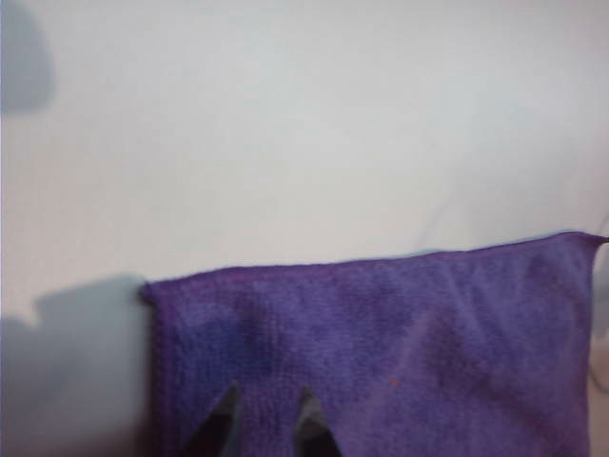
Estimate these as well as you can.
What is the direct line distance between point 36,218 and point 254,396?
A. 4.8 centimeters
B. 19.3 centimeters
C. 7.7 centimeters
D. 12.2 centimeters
C
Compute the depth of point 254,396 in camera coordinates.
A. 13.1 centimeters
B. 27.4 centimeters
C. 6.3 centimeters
A
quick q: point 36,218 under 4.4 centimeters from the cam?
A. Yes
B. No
B
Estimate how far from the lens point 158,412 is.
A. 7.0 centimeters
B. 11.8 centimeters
B
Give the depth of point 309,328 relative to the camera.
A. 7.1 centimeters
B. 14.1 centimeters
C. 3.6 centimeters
B
